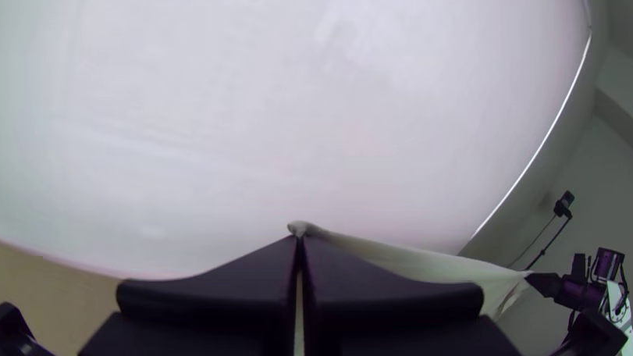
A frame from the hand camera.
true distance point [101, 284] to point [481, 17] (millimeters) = 773
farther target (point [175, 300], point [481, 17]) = point [481, 17]
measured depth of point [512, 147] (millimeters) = 630
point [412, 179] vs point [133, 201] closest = point [133, 201]
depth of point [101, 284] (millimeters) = 313
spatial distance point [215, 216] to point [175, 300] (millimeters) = 372
